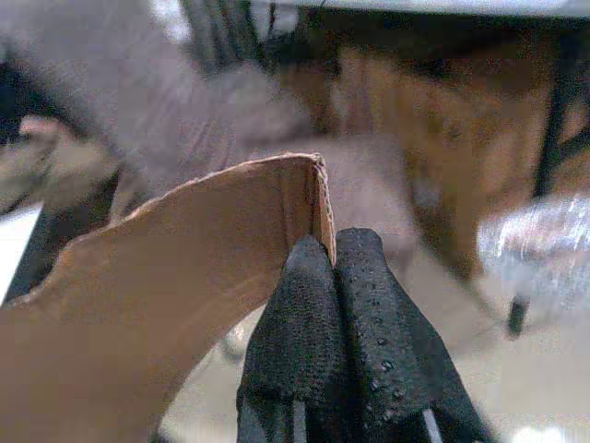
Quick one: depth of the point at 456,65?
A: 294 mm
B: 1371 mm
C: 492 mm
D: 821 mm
D: 821 mm

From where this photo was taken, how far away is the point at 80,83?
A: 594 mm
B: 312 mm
A: 594 mm

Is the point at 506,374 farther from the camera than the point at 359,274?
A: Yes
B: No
A: Yes

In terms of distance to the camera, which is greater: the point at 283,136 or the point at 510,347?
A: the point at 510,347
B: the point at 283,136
B: the point at 283,136

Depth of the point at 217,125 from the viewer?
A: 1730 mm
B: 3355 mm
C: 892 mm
C: 892 mm

